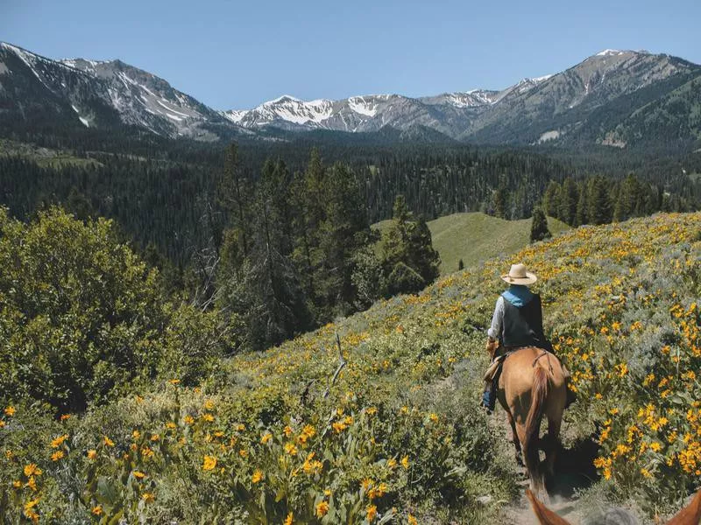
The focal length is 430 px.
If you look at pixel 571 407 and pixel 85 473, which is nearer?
pixel 85 473

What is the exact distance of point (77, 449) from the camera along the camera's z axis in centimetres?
555

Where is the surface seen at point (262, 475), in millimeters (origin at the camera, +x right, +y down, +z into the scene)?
(-954, 2312, 4664)

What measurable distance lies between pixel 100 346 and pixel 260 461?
8.52 meters

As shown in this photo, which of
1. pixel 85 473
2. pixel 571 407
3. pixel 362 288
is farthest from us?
pixel 362 288

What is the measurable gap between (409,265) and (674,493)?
1542 inches

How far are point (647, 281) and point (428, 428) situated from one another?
22.8 ft

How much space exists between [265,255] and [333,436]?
30246mm

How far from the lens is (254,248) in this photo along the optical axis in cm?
3584

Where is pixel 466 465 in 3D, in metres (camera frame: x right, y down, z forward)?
(1.69, 2.95, 6.27)

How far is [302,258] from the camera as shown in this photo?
145 feet

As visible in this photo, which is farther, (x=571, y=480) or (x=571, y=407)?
(x=571, y=407)

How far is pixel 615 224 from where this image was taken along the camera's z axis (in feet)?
75.3

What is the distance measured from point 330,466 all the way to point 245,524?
1172mm

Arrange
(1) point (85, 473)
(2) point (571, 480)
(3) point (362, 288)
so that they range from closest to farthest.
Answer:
(1) point (85, 473), (2) point (571, 480), (3) point (362, 288)

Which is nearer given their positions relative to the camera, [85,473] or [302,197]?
[85,473]

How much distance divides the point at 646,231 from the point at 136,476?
19853 mm

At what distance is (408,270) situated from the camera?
41.7m

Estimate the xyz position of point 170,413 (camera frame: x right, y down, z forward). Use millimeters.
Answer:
(-3115, 2615, 7445)

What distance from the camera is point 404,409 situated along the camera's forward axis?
6.39 meters

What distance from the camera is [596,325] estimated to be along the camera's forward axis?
9180mm

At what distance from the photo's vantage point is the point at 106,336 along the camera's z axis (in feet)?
37.4

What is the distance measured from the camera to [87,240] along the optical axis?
41.1 feet
